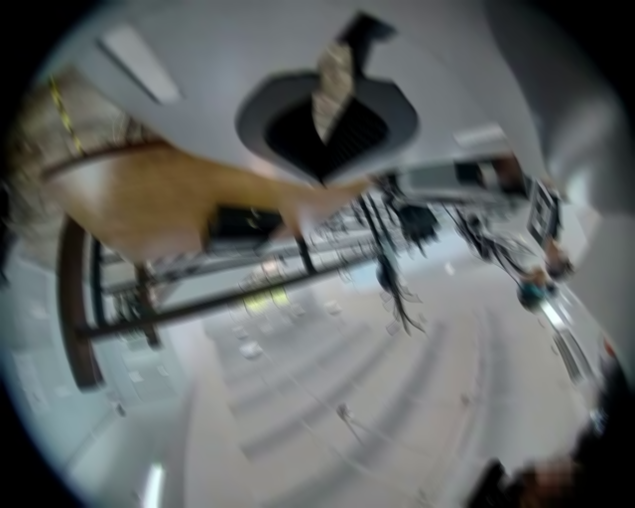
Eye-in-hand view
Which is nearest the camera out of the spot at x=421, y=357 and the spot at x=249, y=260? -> the spot at x=249, y=260
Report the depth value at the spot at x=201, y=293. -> approximately 5.9 feet
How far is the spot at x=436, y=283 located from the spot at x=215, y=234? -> approximately 17.2 feet
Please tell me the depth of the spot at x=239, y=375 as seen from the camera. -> approximately 11.7 feet
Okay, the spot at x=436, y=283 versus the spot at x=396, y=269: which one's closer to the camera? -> the spot at x=396, y=269
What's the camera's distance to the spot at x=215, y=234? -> approximately 1.5 feet
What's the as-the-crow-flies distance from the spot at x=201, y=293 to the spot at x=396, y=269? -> approximately 8.1 feet
